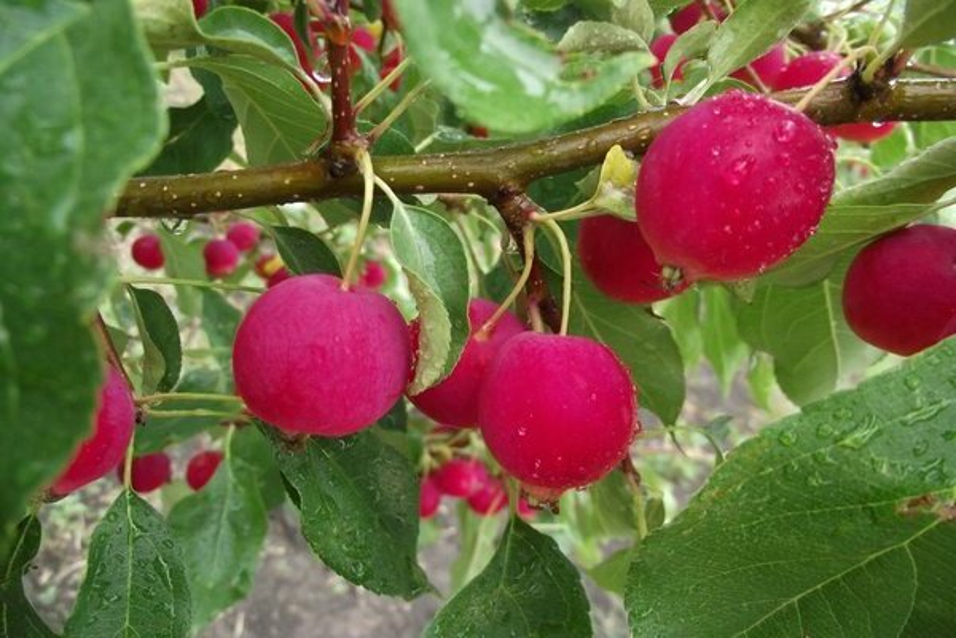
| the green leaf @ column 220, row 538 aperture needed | 1.1 in. |
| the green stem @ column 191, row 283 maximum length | 1.2 in. |
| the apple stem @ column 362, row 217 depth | 9.9 in. |
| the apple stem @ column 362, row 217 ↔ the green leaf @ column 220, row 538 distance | 8.1 in. |
